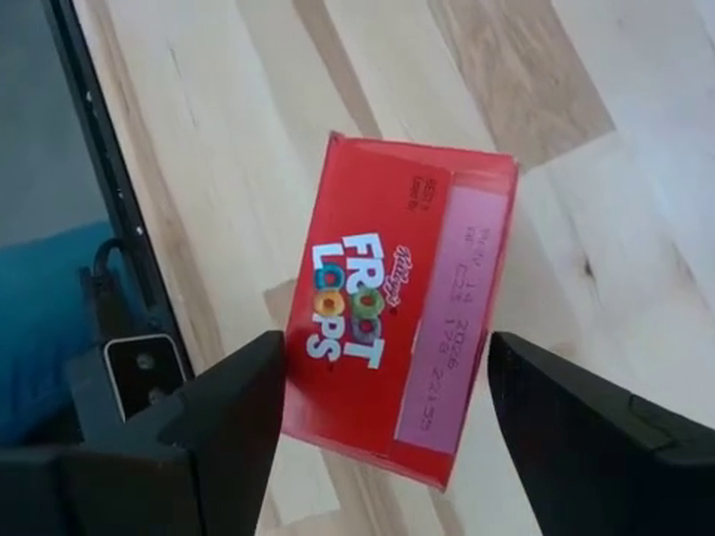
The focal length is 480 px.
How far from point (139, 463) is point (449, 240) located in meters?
0.07

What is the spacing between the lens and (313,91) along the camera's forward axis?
0.25 meters

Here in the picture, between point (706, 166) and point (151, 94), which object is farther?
point (151, 94)

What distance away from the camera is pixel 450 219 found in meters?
0.10

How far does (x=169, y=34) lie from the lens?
275 millimetres

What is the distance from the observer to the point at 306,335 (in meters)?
0.11

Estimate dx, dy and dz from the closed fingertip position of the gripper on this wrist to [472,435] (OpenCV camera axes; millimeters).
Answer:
(43, 54, 102)

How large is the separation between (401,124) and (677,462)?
198 millimetres

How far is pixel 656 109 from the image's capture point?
19.9 centimetres

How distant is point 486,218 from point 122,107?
261mm

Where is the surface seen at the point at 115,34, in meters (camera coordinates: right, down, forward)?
(-0.146, -0.141, 0.287)

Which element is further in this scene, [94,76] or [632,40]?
[94,76]

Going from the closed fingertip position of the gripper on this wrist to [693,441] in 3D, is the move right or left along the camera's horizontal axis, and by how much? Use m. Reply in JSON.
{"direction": "right", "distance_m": 0.034}

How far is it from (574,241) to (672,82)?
2.92 inches

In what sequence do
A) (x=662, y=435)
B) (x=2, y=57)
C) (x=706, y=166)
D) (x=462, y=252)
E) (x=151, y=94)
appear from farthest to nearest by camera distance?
1. (x=2, y=57)
2. (x=151, y=94)
3. (x=706, y=166)
4. (x=462, y=252)
5. (x=662, y=435)

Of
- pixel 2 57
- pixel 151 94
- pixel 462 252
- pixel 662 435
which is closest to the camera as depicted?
pixel 662 435

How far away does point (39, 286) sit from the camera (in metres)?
0.44

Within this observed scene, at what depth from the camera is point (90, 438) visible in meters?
0.21

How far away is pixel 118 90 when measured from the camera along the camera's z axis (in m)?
0.28

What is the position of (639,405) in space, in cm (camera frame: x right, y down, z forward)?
(4.1, 2.0, 7.1)

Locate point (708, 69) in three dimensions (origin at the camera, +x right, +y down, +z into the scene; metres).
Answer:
(0.139, -0.079, 0.194)

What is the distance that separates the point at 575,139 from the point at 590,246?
0.152 feet

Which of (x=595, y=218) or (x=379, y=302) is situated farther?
(x=595, y=218)

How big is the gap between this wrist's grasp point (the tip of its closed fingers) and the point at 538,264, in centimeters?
12.3

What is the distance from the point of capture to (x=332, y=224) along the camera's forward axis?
0.11 metres

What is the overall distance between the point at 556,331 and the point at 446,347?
0.406 ft

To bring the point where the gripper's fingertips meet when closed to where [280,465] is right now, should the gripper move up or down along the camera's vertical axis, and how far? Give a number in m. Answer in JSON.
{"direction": "down", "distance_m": 0.079}
